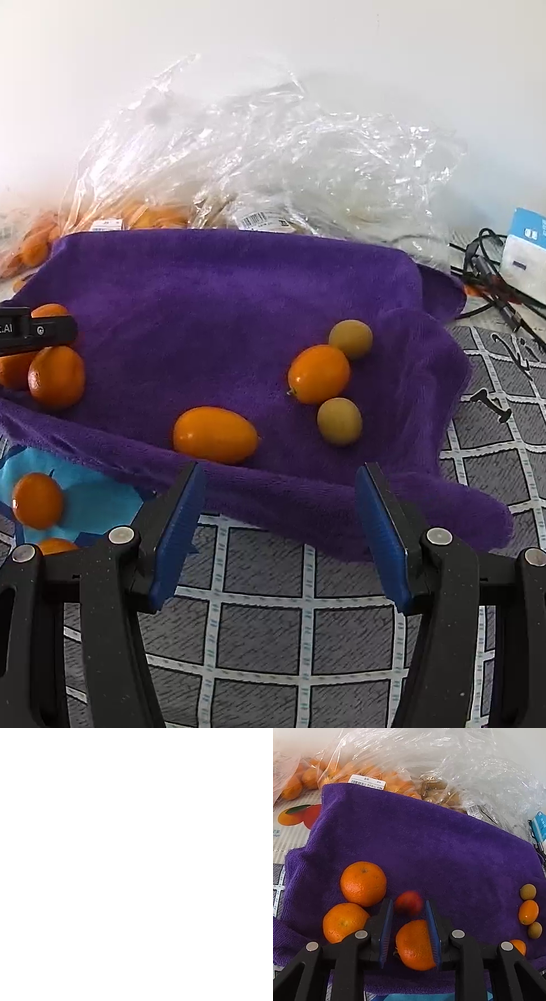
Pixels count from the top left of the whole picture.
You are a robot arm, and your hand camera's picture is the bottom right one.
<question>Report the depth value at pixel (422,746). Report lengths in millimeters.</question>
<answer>Approximately 218 millimeters.</answer>
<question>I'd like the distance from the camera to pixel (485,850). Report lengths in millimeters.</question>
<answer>Roughly 233 millimeters.</answer>
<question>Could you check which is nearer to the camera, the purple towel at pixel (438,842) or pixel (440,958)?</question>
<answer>Pixel (440,958) is closer to the camera.</answer>
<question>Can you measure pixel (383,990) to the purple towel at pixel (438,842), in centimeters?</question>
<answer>Around 18.2 centimeters, point to point.</answer>
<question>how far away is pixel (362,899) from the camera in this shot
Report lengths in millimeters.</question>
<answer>About 123 millimeters from the camera.</answer>
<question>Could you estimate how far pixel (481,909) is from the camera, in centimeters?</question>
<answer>Roughly 17.6 centimeters from the viewpoint.</answer>
